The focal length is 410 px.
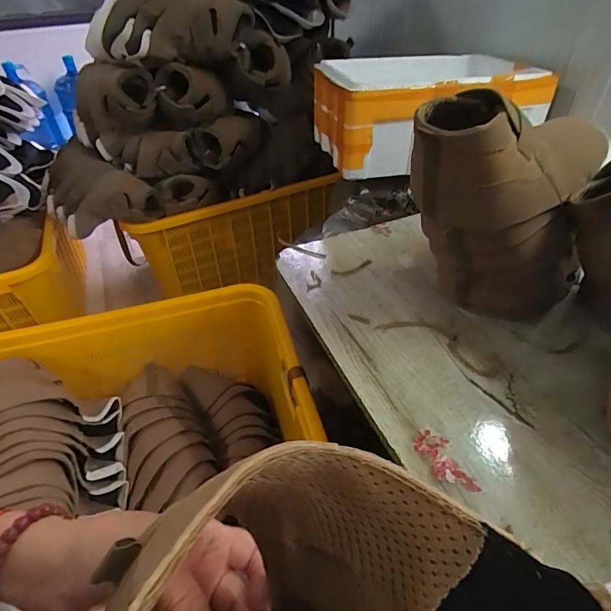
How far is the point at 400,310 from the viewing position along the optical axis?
570 millimetres

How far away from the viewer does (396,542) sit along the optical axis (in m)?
0.168

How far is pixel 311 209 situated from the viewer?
134.0cm

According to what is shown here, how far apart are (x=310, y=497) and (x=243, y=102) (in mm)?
1223

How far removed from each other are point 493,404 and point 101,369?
30.00 inches

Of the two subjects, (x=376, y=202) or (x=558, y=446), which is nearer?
(x=558, y=446)

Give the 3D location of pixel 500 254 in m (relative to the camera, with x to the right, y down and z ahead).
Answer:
(0.222, -0.058, 0.462)

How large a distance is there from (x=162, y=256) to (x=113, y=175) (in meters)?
0.254

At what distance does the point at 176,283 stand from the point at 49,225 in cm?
36.8

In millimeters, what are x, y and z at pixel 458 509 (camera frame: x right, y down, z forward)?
(58, 78, 154)

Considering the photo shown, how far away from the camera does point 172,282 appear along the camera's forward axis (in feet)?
4.181

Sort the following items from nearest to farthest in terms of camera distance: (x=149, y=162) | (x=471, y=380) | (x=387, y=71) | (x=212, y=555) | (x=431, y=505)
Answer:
(x=431, y=505) → (x=212, y=555) → (x=471, y=380) → (x=387, y=71) → (x=149, y=162)

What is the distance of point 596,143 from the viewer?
0.498 m

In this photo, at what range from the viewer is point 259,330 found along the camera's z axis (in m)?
0.879

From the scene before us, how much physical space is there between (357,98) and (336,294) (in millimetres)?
354

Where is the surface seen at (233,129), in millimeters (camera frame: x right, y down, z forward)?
(-183, -447, 1032)

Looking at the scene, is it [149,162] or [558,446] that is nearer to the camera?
[558,446]

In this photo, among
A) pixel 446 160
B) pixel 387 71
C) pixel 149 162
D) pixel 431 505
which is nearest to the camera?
pixel 431 505

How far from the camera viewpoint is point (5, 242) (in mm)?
1028

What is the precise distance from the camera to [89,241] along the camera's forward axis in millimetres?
1910

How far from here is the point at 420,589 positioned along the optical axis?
16.5 cm

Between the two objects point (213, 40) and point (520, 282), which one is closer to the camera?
point (520, 282)

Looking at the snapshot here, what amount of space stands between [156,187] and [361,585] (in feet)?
3.422
